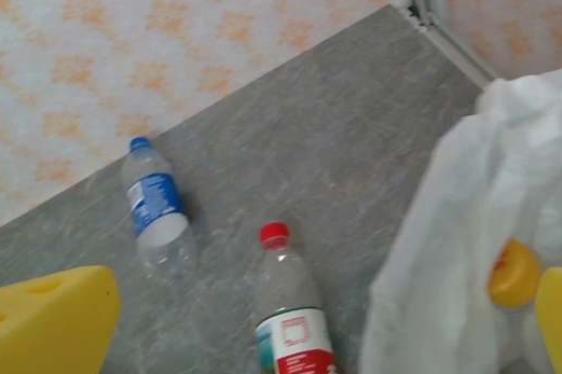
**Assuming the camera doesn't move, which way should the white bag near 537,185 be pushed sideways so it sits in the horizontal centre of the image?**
left

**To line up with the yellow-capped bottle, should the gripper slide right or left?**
right

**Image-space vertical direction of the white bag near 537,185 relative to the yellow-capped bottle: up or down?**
up

